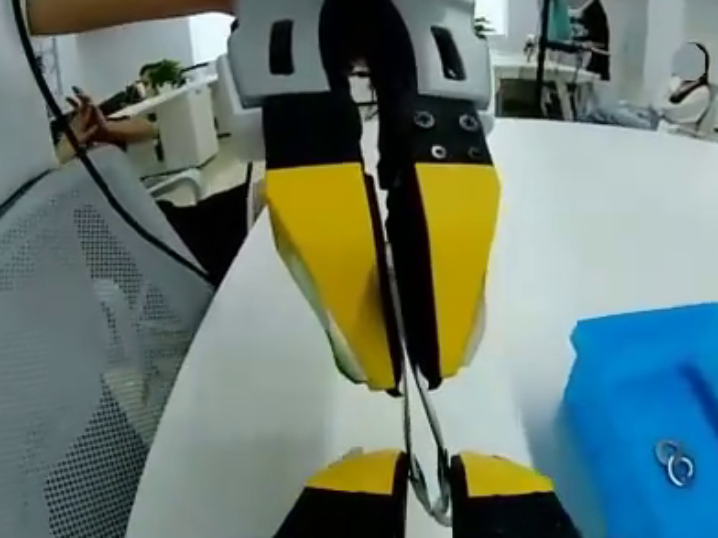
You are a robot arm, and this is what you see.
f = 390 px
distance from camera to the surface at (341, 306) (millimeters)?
about 72 millimeters

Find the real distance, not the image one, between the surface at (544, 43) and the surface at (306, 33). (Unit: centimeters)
about 193.4 centimeters

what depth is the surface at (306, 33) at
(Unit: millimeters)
about 92 millimeters

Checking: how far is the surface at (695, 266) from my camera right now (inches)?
about 10.5 inches

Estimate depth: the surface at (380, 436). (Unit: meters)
about 0.191 meters

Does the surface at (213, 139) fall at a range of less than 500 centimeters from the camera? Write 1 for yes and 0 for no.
1

